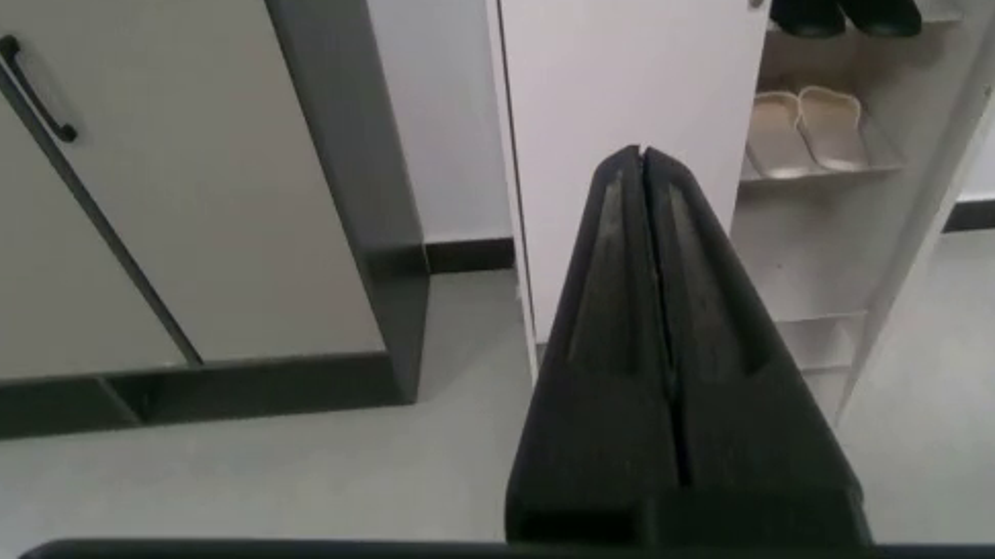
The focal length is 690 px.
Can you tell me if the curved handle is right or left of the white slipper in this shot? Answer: left
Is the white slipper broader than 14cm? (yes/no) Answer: no
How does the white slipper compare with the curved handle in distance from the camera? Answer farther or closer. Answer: farther
